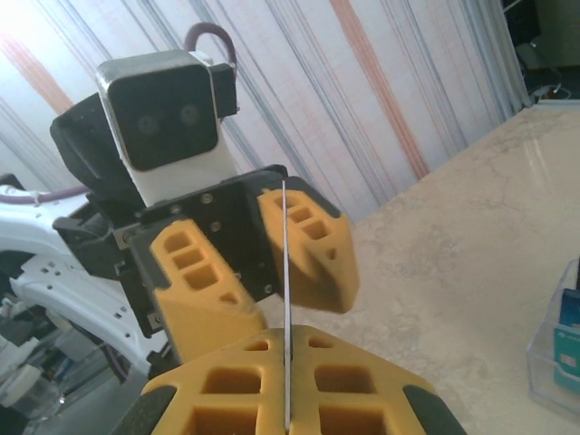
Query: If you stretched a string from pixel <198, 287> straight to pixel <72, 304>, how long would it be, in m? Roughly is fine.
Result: 0.37 m
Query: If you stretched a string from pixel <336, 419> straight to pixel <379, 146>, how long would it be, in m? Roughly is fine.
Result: 0.75 m
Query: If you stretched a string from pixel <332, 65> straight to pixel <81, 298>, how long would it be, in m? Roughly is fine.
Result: 0.58 m
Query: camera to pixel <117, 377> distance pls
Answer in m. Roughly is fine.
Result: 0.73 m
